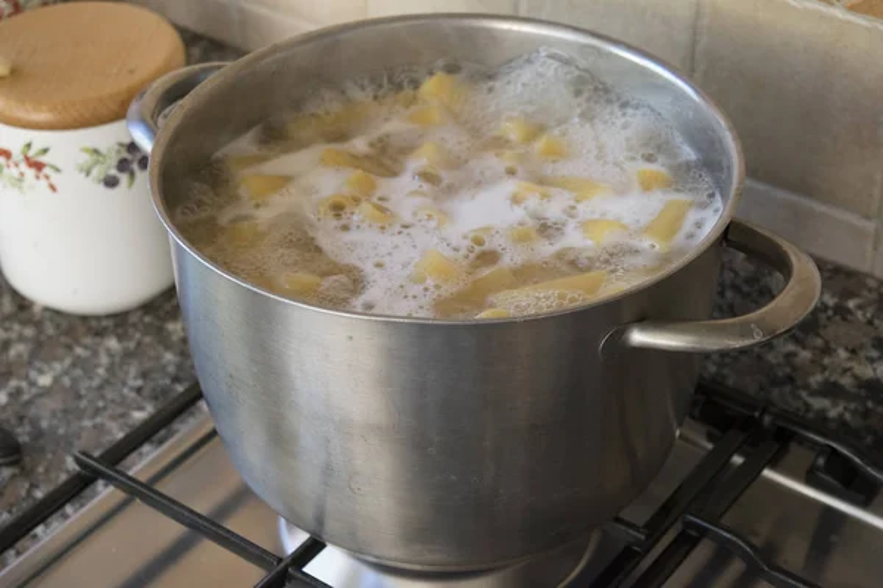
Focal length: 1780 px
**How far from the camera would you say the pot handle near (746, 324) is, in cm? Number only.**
65.7

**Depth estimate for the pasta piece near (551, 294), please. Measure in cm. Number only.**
72.8

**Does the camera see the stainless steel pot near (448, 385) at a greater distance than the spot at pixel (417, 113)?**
no

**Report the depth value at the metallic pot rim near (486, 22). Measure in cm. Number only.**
83.0

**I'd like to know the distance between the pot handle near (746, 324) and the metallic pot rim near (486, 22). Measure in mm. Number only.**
239

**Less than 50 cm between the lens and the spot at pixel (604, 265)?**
no

